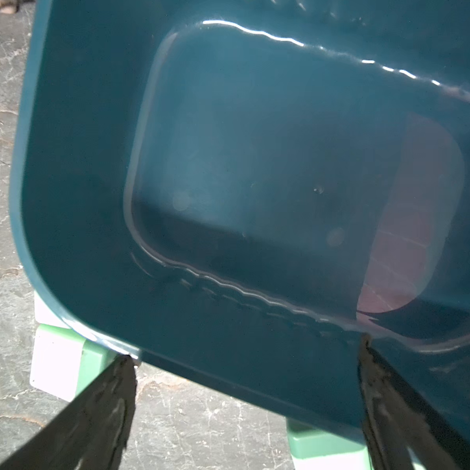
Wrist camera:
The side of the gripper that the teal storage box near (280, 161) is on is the right.
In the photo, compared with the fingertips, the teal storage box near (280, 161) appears higher.
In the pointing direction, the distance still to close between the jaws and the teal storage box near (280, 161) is 9 centimetres.
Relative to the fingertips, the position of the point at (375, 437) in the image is lower.
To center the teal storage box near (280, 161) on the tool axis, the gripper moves 2 centimetres to the right and 5 centimetres up.
